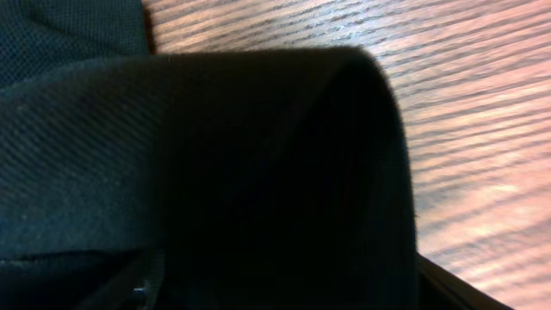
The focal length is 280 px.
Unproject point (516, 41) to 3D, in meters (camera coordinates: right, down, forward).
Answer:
(0.079, -0.037, 0.091)

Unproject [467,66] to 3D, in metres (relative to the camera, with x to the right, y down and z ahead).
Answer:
(0.065, -0.030, 0.094)

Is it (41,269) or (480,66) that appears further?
(480,66)

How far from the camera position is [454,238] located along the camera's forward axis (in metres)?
0.106

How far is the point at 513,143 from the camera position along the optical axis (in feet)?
0.320

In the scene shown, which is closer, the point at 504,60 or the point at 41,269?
the point at 41,269

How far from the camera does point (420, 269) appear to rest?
2.95 inches

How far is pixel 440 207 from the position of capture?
10.4cm

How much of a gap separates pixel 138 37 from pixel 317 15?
6.2 centimetres

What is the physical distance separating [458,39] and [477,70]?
0.041 feet

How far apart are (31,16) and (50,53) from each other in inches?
0.55

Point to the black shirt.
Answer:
(258, 173)

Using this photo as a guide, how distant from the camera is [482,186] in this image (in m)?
0.101

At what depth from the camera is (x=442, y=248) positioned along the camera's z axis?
4.23 inches

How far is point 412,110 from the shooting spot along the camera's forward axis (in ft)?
0.321

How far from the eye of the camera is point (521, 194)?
10.1cm

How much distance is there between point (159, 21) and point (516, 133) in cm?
13.1
